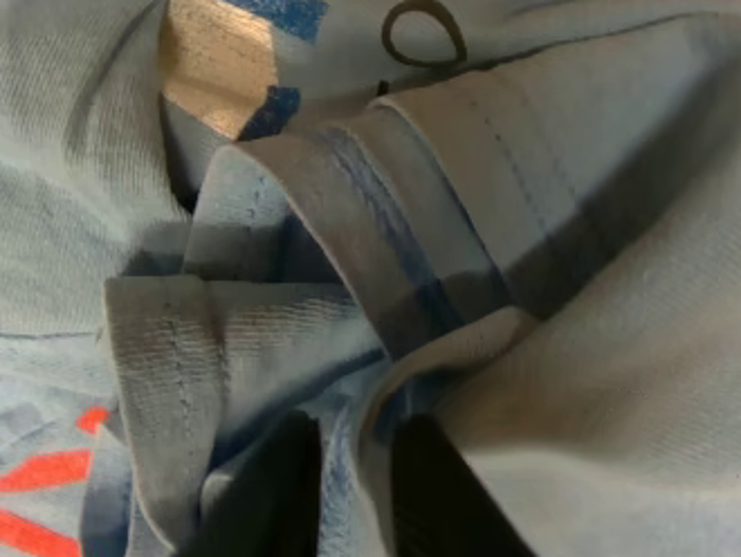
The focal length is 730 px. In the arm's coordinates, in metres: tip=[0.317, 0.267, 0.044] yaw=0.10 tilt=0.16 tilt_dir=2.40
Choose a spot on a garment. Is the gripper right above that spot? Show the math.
Garment: at (670, 241)
Where the gripper would land: (366, 368)
Gap right in the picture ≈ 0.042 m
Gap up in the picture ≈ 0.025 m
Picture right, in the arm's axes = (cos(yaw), sin(yaw)) = (cos(0.10), sin(0.10)) = (0.995, 0.100)
Picture up, in the arm's axes = (-sin(yaw), cos(yaw)) = (-0.100, 0.995)
Move = gap right * picture right + gap up * picture up = 0.042 * (0.995, 0.100) + 0.025 * (-0.100, 0.995) = (0.039, 0.029) m
Goal = tip + move = (0.317, 0.267) + (0.039, 0.029) = (0.356, 0.296) m
Distance to move = sqrt(0.039^2 + 0.029^2) = 0.049 m
Lined up (within 0.02 m)? 0.049 >= 0.02, so no
